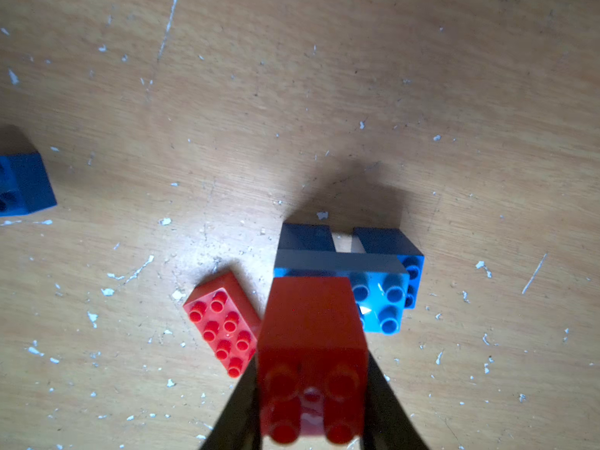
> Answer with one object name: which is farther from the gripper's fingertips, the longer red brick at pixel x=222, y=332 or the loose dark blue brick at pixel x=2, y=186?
The loose dark blue brick.
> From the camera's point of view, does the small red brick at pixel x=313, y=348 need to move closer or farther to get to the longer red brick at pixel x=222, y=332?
Farther.
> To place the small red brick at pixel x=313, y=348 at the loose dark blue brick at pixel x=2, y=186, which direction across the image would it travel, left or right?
Left.
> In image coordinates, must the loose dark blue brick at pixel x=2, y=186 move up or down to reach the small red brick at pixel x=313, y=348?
Down.
